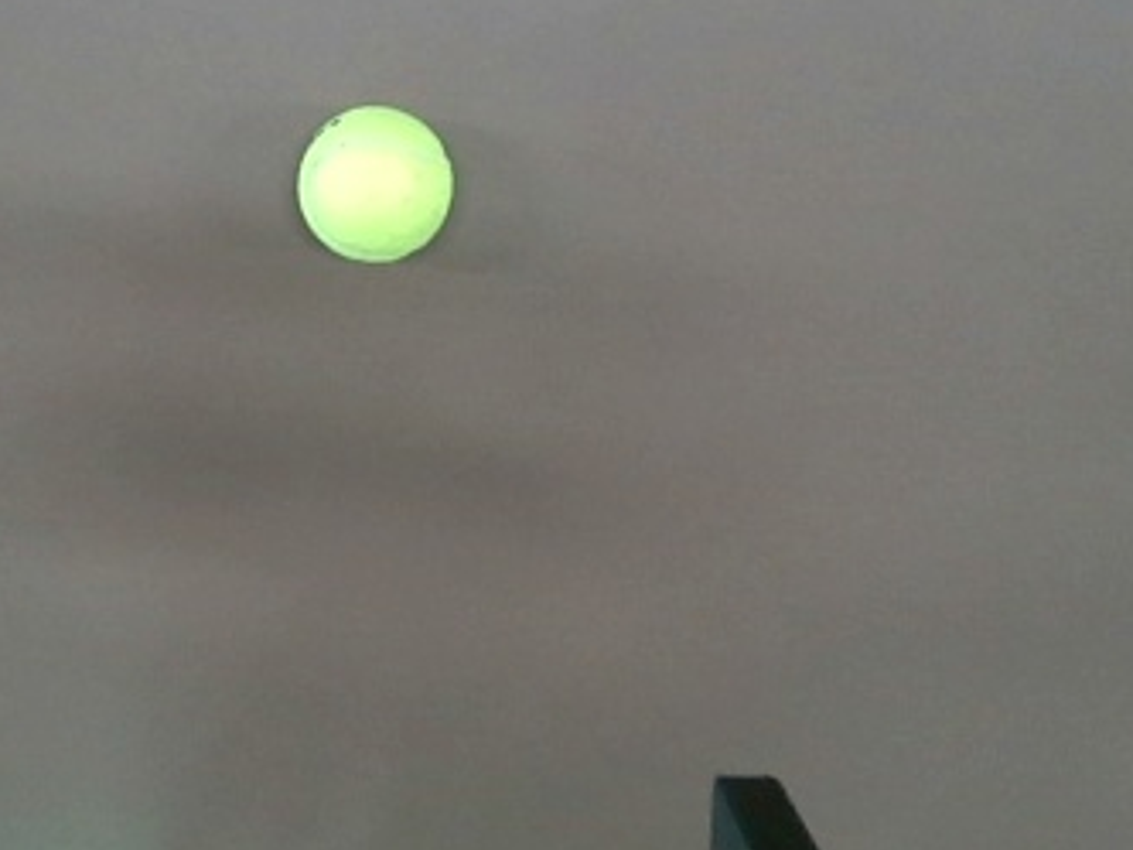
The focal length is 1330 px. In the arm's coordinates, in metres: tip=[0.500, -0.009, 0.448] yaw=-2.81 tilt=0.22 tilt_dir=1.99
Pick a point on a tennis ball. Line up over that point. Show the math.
Tennis ball: pixel (373, 165)
Going straight down, the gripper lands at: (363, 155)
Offset right in the image ~ 0.005 m
Offset up in the image ~ -0.004 m
Image right, in the arm's axes = (cos(yaw), sin(yaw)) = (cos(-2.81), sin(-2.81)) = (-0.946, -0.326)
Image up, in the arm's axes = (-sin(yaw), cos(yaw)) = (0.326, -0.946)
Move = offset right * image right + offset up * image up = 0.005 * (-0.946, -0.326) + (-0.004) * (0.326, -0.946) = (-0.006, 0.002) m
Goal = tip + move = (0.500, -0.009) + (-0.006, 0.002) = (0.494, -0.007) m
Length of the move = sqrt((-0.006)**2 + 0.002**2) = 0.006 m
Already lined up (within 0.02 m)? 0.006 < 0.02, so yes
